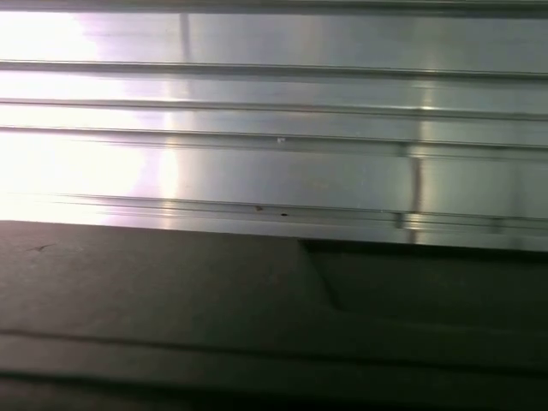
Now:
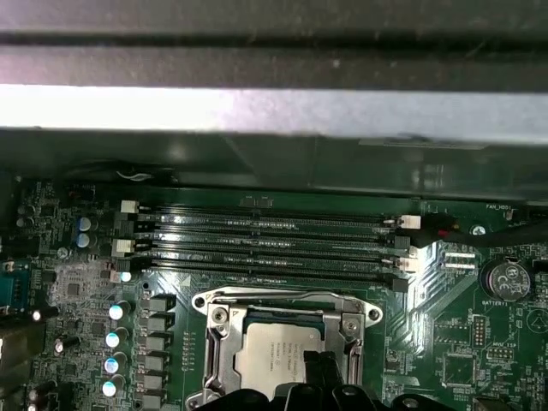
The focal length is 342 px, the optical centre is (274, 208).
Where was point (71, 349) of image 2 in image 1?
out of view
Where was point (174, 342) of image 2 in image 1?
out of view
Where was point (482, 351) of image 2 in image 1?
out of view
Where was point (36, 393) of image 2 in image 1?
out of view
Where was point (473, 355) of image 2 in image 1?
out of view
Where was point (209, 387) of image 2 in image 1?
out of view
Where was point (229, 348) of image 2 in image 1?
out of view
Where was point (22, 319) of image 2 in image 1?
out of view
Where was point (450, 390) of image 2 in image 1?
out of view
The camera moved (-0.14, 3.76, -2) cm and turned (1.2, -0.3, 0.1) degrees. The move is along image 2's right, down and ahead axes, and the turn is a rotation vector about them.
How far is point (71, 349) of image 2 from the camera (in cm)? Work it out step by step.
In image 1: out of view, so can't triangulate
Depth by eye ≈ 19.2 cm
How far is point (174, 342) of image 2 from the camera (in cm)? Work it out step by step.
In image 1: out of view, so can't triangulate
Depth by eye ≈ 18.7 cm
